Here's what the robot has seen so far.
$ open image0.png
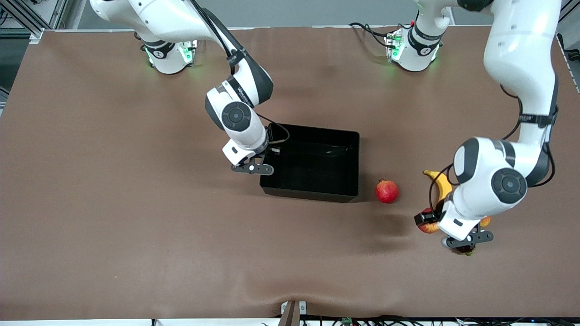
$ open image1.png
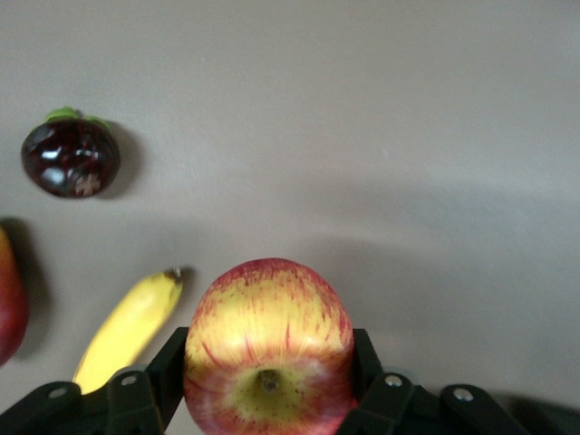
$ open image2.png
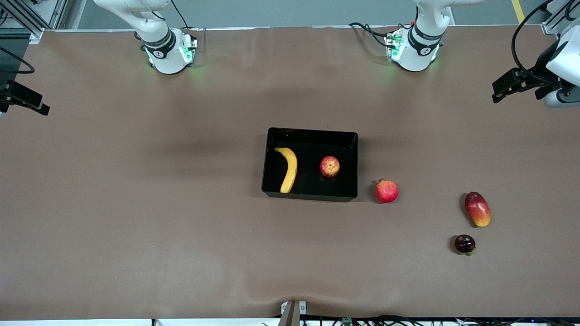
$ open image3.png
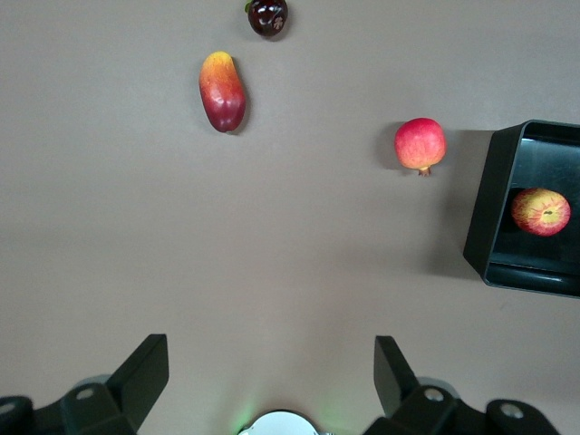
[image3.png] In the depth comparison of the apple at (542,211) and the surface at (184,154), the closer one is the apple at (542,211).
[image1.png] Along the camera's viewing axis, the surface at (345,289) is 297 mm out.
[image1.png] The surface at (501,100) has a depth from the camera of 280 mm.
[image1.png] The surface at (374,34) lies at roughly 273 mm from the camera.
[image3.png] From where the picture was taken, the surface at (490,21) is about 534 mm away.
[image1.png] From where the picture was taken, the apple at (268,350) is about 117 mm away.
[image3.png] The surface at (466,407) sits 107 mm from the camera.
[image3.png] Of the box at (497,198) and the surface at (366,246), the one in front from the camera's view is the box at (497,198).
